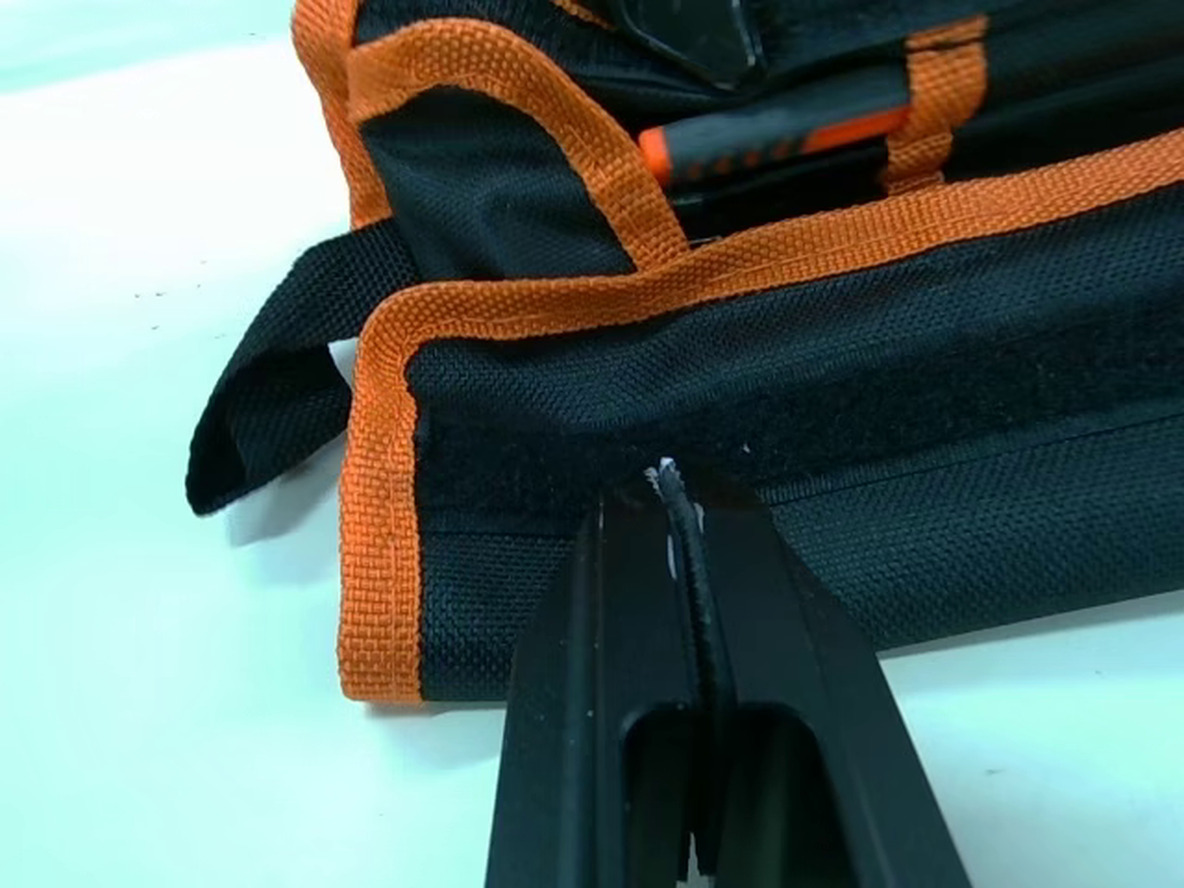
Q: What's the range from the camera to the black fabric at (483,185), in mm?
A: Looks like 104 mm.
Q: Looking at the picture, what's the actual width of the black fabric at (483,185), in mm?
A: roughly 27 mm
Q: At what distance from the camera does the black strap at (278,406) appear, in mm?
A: The depth is 107 mm.
